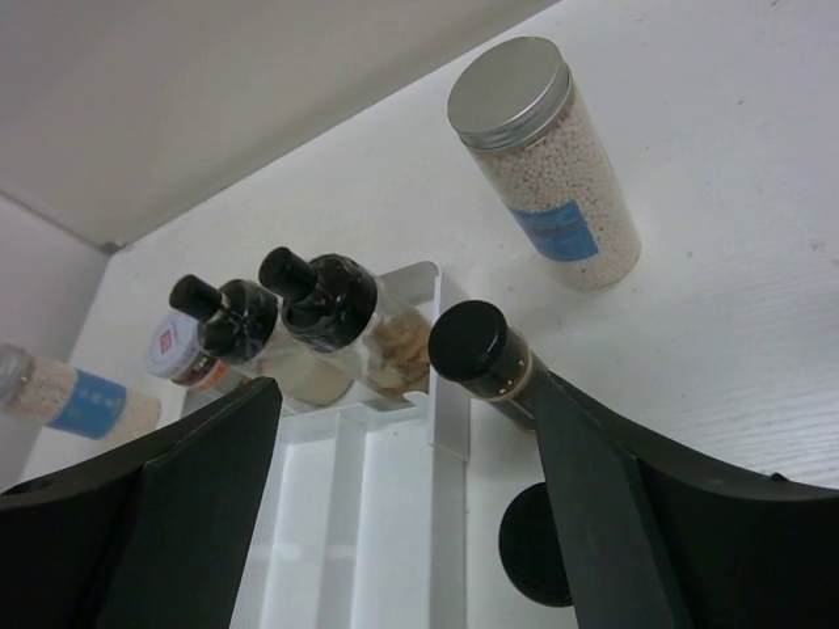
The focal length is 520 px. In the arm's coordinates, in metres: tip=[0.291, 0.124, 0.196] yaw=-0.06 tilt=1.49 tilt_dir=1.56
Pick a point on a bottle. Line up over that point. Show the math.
Bottle: at (338, 311)
Where the gripper would land: (598, 513)
Error right in the picture ≈ -0.091 m
Error up in the picture ≈ 0.101 m
Picture right, in the arm's axes = (cos(yaw), sin(yaw)) = (cos(-0.06), sin(-0.06)) = (0.998, -0.060)
Picture up, in the arm's axes = (-sin(yaw), cos(yaw)) = (0.060, 0.998)
Move = error right * picture right + error up * picture up = -0.091 * (0.998, -0.060) + 0.101 * (0.060, 0.998) = (-0.085, 0.106) m
New position = tip + move = (0.291, 0.124) + (-0.085, 0.106) = (0.206, 0.230) m
Distance to move = sqrt((-0.085)^2 + 0.106^2) = 0.136 m
Lined up to begin with (within 0.02 m)? 0.136 >= 0.02, so no
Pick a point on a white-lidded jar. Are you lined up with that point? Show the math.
White-lidded jar: at (519, 117)
Where the gripper would land: (598, 513)
Error right in the picture ≈ 0.040 m (as if seen from straight overhead; perspective puts the point's pixel left of the landing spot)
Error up in the picture ≈ 0.129 m
Picture right, in the arm's axes = (cos(yaw), sin(yaw)) = (cos(-0.06), sin(-0.06)) = (0.998, -0.060)
Picture up, in the arm's axes = (-sin(yaw), cos(yaw)) = (0.060, 0.998)
Move = error right * picture right + error up * picture up = 0.040 * (0.998, -0.060) + 0.129 * (0.060, 0.998) = (0.048, 0.126) m
New position = tip + move = (0.291, 0.124) + (0.048, 0.126) = (0.339, 0.250) m
Distance to move = sqrt(0.048^2 + 0.126^2) = 0.135 m
Lined up (within 0.02 m)? 0.135 >= 0.02, so no
